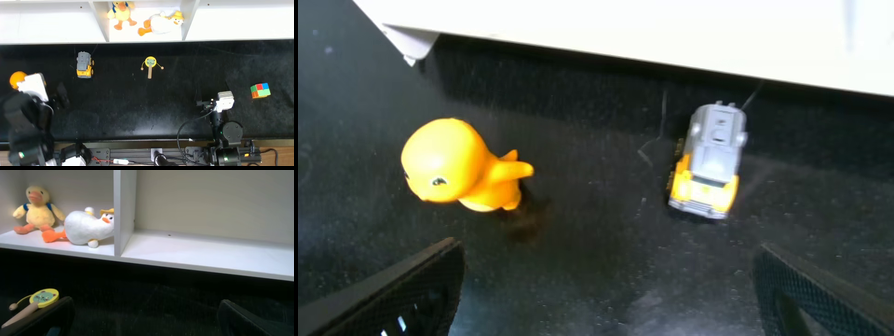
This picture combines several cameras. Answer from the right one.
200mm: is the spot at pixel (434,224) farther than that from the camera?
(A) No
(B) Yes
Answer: B
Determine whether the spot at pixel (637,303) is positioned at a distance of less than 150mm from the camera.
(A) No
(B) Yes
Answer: A
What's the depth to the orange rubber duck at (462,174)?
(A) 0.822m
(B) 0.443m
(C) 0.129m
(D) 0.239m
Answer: D
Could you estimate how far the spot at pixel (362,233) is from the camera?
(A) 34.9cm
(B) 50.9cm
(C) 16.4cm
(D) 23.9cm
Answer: A
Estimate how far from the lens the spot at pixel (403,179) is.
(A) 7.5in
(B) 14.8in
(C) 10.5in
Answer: B
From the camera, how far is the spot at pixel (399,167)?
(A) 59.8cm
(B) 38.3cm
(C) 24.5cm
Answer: B
